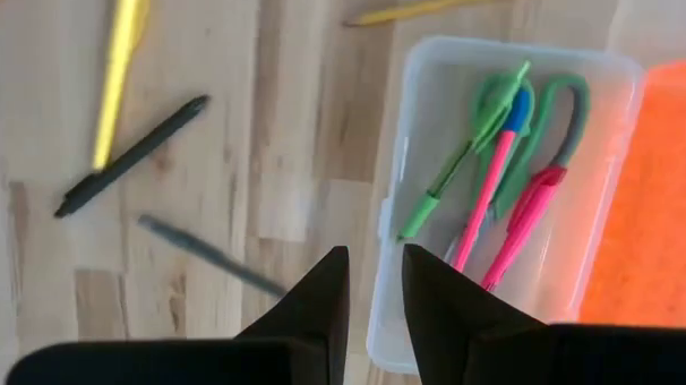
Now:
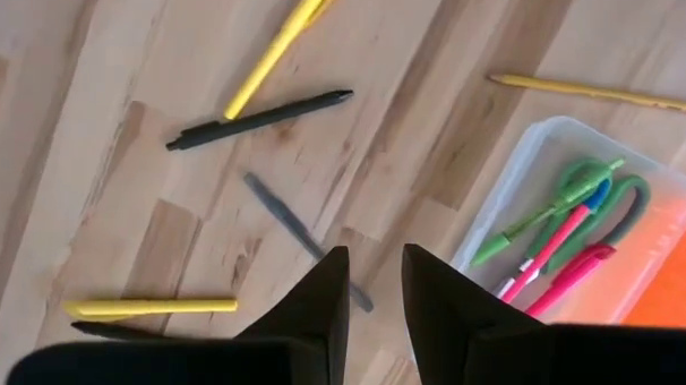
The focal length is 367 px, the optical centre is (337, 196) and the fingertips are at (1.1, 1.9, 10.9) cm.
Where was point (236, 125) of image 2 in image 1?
[111, 172]
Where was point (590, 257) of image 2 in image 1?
[538, 187]
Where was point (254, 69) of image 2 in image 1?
[101, 112]
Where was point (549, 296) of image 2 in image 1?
[508, 246]
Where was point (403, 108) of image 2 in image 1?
[269, 91]
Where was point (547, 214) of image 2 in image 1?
[468, 154]
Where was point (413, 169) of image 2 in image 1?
[306, 153]
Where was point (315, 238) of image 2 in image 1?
[236, 258]
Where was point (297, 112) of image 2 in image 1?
[164, 137]
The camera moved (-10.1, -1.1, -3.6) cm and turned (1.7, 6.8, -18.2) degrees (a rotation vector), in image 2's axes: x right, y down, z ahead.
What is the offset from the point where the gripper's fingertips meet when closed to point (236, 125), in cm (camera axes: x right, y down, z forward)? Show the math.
In image 1: (111, 172)
Lens distortion: small
Without the rotation = (111, 172) rotated by (-1.7, -6.8, 18.2) degrees = (67, 99)
Shift in x = 67 − 236 = -169 px
Pixels from centre = 67 − 337 = -270 px
Depth = (focal length × move right − pixels from centre × move ahead) ÷ shift = (367 × (-10.1) − (-270) × (-3.6)) ÷ (-169) = (-3706.7 − 972) ÷ (-169) = -4678.7 ÷ (-169) = 27.7 cm
Right of the camera = (x − centre x) × depth ÷ focal length = (236 − 337) × 27.7 ÷ 367 = -7.6 cm
Down from the camera = (y − centre y) × depth ÷ focal length = (125 − 196) × 27.7 ÷ 367 = -5.4 cm
From the fingertips = (right, down, depth) − fingertips = (-7.6, -5.4, 27.7) − (1.1, 1.9, 10.9) = (-8.7, -7.3, 16.8) cm
Between the fingers? no
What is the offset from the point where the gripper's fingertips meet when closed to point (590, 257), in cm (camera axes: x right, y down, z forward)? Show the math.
In image 1: (538, 187)
Lens distortion: small
Without the rotation = (538, 187) rotated by (-1.7, -6.8, 18.2) degrees = (477, 251)
Shift in x = 477 − 590 = -113 px
Pixels from centre = 477 − 337 = 140 px
Depth = (focal length × move right − pixels from centre × move ahead) ÷ shift = (367 × (-10.1) − 140 × (-3.6)) ÷ (-113) = (-3706.7 − (-504)) ÷ (-113) = -3202.7 ÷ (-113) = 28.3 cm
Right of the camera ≈ 19.7 cm
Down from the camera ≈ 4.8 cm
From the fingertips = (right, down, depth) − fingertips = (19.7, 4.8, 28.3) − (1.1, 1.9, 10.9) = (18.6, 2.9, 17.4) cm
Between the fingers? no
